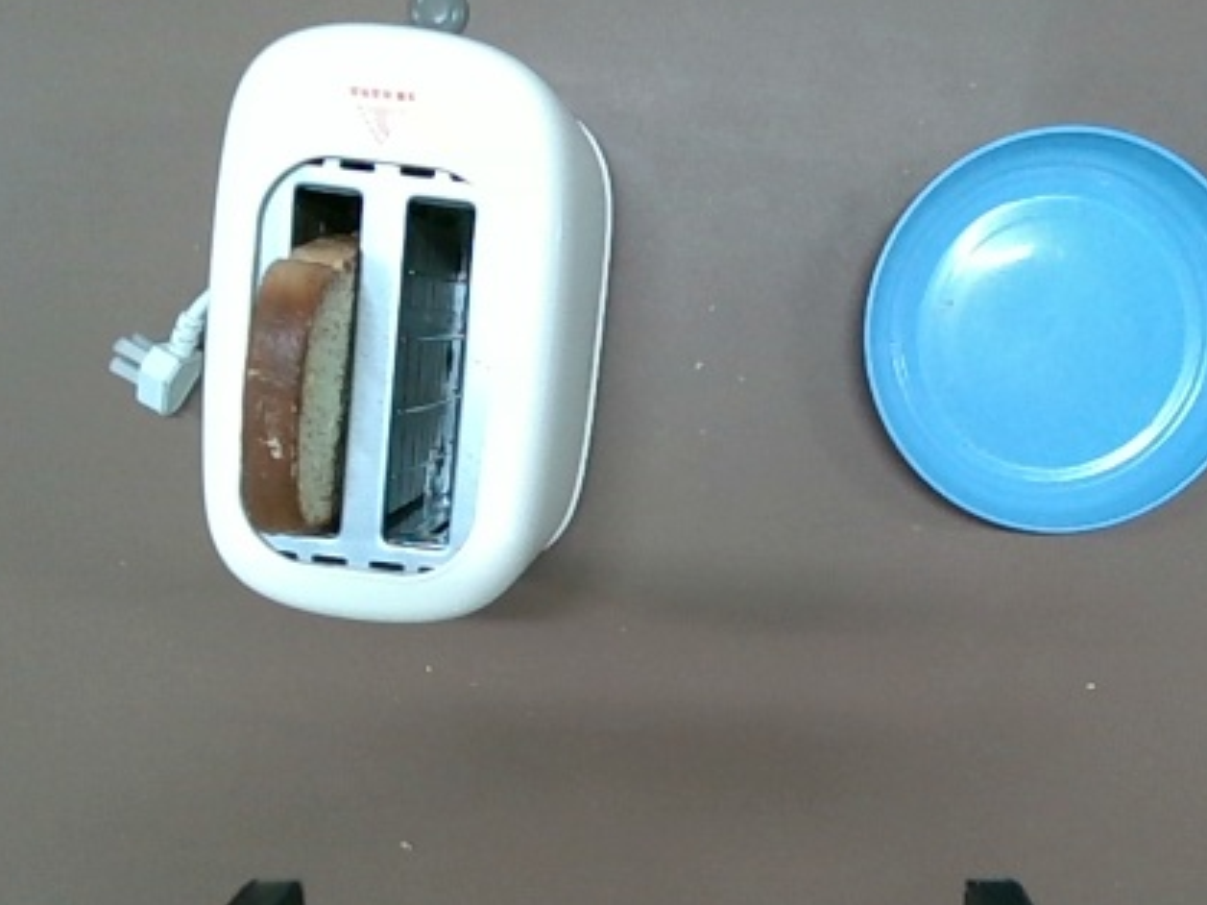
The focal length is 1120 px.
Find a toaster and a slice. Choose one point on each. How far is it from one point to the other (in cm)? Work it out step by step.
Toaster: at (416, 139), depth ≈ 39.4 cm
Slice: at (301, 355), depth ≈ 36.4 cm
Offset across the image ≈ 8.5 cm
Depth offset = 39.4 − 36.4 = 3.0 cm
Distance = √(offset across the image² + depth offset²) = √(8.5² + 3.0²) = 9.0 cm
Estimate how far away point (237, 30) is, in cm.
54.5
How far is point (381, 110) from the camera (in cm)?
39.1
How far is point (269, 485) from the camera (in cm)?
37.9
